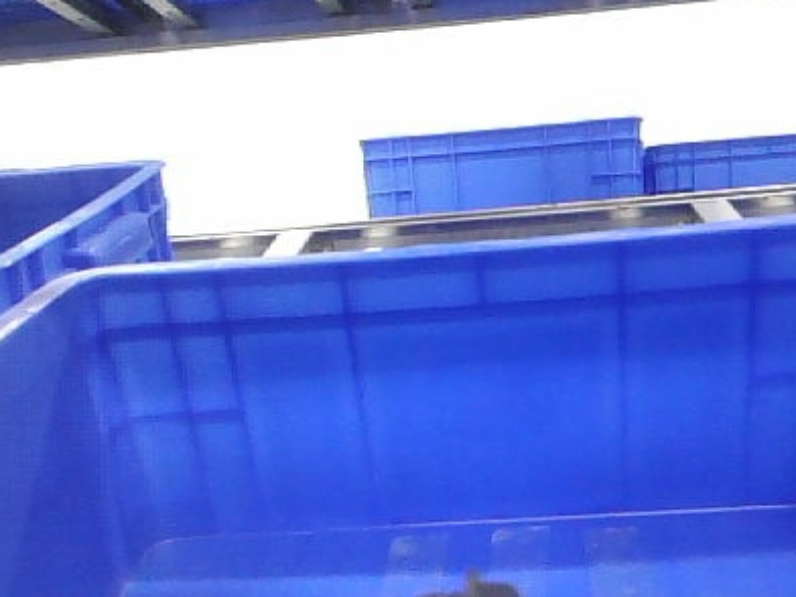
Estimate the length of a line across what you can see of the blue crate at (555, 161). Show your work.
Real size: about 42.2 cm
Edge pixels: (367, 179), (640, 155)
Size in pixels = sqrt((640 - 367)^2 + (179 - 155)^2) = 274 px
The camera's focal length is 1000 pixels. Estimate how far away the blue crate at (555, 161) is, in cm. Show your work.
Distance from the camera = focal length * real size / size in pixels = 1000 * 42.2 / 274 = 154.0 cm
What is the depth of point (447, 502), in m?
0.555
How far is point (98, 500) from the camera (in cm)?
51.3
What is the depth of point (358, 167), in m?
1.595
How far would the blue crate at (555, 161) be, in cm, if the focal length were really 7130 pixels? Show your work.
Distance from the camera = focal length * real size / size in pixels = 7130 * 42.2 / 274 = 1098.1 cm
